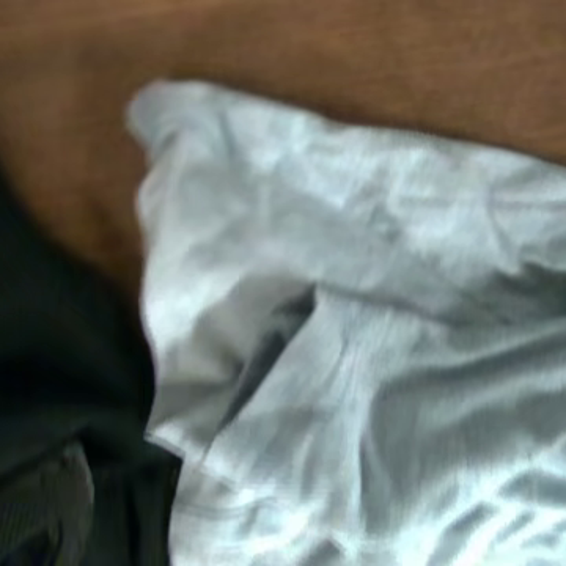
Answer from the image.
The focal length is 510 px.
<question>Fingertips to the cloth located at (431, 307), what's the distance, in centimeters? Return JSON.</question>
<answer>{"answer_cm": 9.4}</answer>
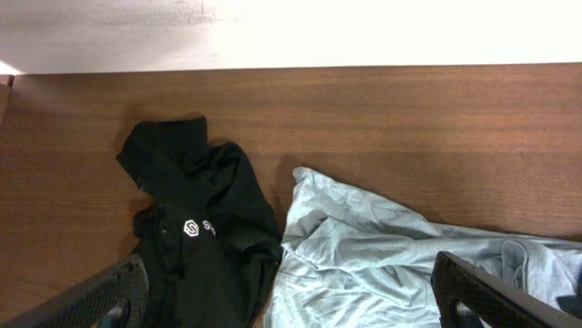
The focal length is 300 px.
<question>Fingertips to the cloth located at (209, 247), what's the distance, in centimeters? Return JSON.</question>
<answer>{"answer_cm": 31.2}</answer>
